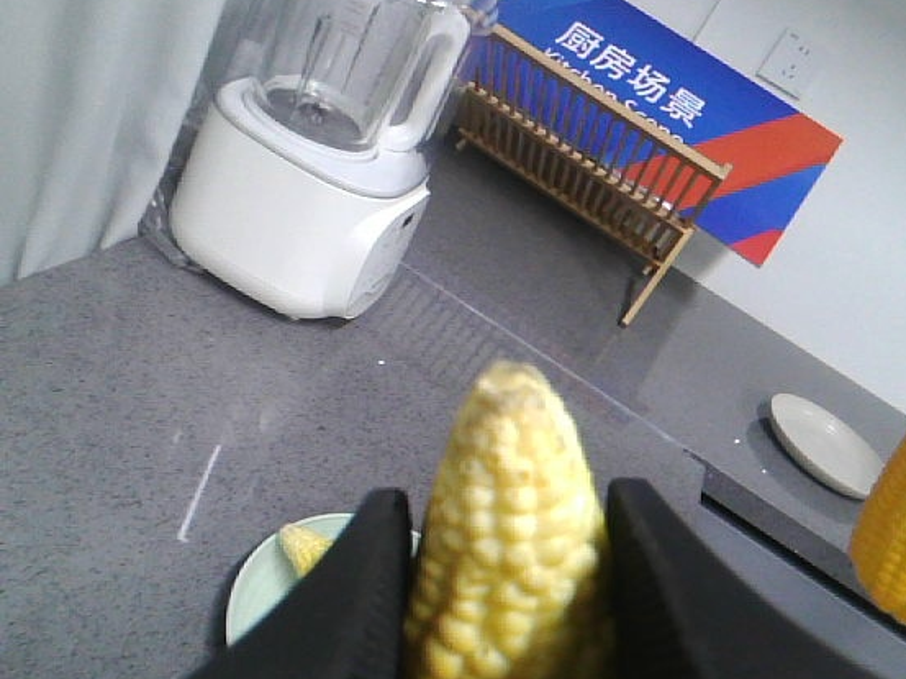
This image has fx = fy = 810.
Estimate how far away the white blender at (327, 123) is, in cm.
78.0
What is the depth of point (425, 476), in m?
0.73
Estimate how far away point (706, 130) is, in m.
1.30
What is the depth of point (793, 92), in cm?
133.7
